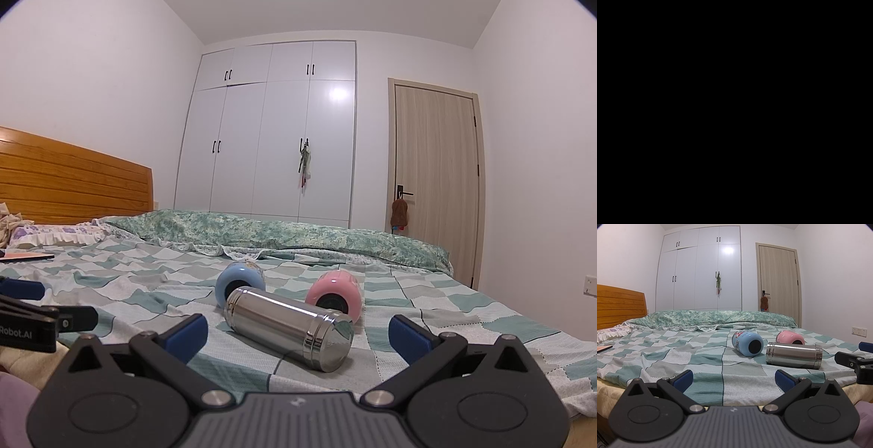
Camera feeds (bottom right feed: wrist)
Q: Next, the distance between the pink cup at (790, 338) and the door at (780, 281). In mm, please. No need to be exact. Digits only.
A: 2252
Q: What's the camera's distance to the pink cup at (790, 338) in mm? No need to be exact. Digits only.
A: 396
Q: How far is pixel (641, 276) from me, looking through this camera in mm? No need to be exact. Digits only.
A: 1588
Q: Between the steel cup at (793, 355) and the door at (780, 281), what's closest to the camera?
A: steel cup
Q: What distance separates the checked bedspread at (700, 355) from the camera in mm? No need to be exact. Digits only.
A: 402
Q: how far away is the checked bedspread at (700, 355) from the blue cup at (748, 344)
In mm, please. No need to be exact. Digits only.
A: 154
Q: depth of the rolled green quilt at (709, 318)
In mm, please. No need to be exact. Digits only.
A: 1174
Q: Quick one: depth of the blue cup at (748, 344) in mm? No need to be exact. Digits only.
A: 393
